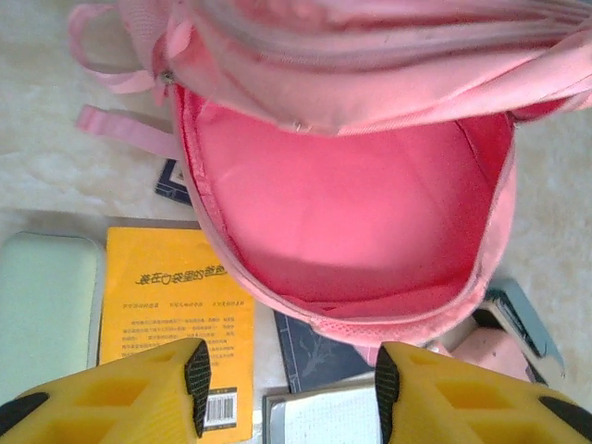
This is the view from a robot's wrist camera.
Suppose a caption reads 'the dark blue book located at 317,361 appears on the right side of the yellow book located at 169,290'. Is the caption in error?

no

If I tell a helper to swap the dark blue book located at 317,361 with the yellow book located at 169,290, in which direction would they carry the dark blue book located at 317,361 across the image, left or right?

left

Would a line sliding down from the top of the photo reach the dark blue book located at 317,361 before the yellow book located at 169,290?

no

